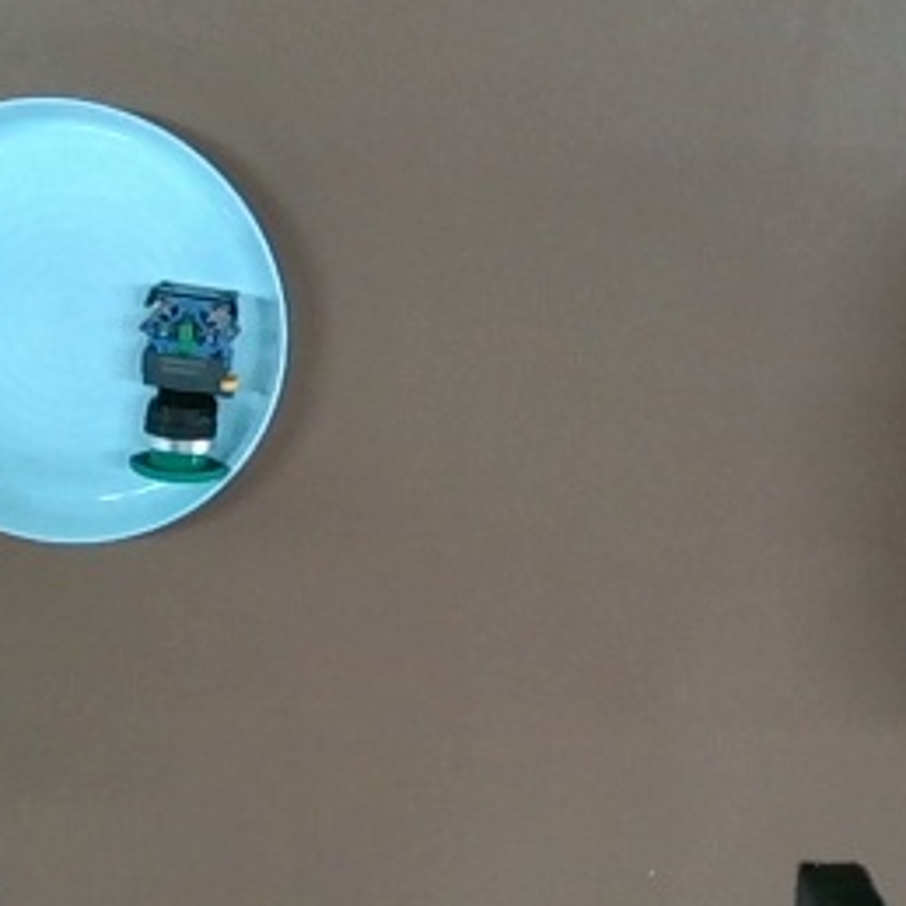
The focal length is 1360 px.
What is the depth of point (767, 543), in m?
0.595
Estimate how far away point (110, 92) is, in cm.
55.0
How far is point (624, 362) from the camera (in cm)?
57.6
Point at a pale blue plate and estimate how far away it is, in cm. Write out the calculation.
Position in the image: (8, 243)
Edge pixels: (59, 99), (59, 540)
Size in pixels = 540 - 99 = 441 px
Real size ≈ 18.4 cm
Distance from the camera = focal length * real size / size in pixels = 1360 * 18.4 / 441 = 56.7 cm
